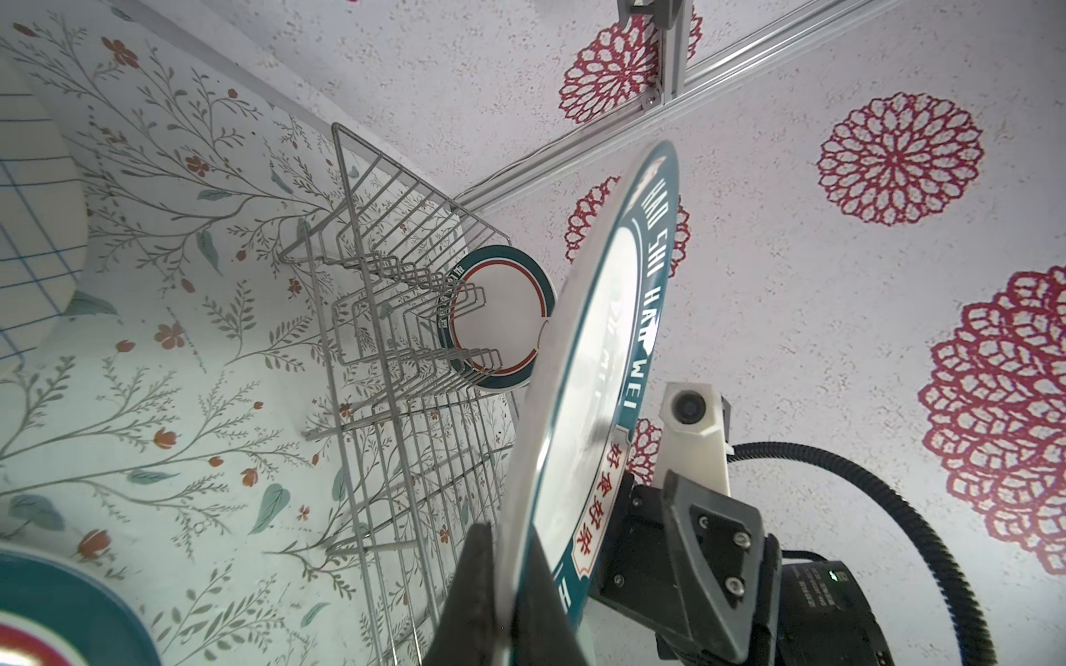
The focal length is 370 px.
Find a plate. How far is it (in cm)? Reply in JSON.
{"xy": [497, 317], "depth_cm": 48.8}
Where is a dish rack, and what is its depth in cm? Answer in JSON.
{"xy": [423, 433], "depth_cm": 41.8}
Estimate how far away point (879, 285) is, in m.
0.513
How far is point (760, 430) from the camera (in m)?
0.568
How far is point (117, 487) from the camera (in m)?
0.198
